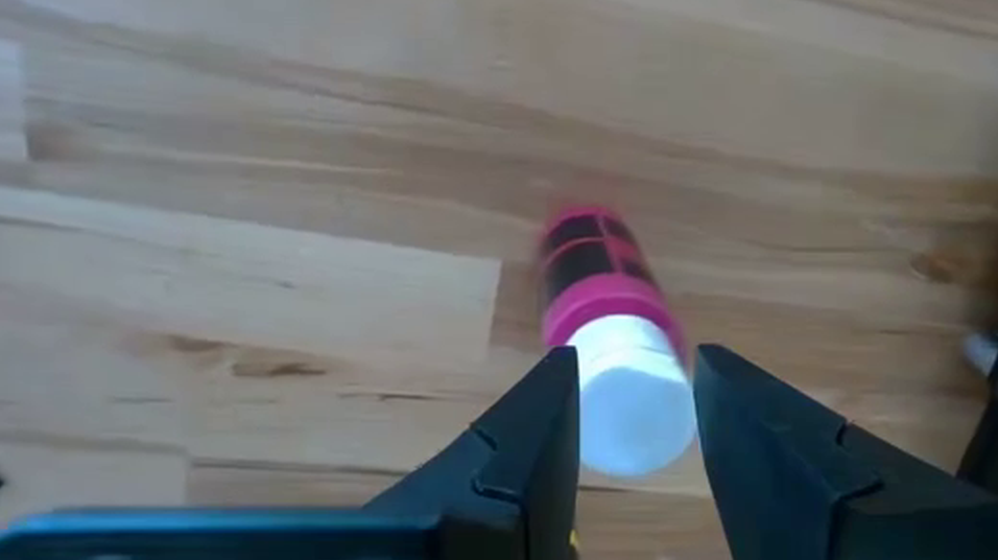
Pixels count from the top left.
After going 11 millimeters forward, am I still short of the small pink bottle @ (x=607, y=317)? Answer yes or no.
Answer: yes
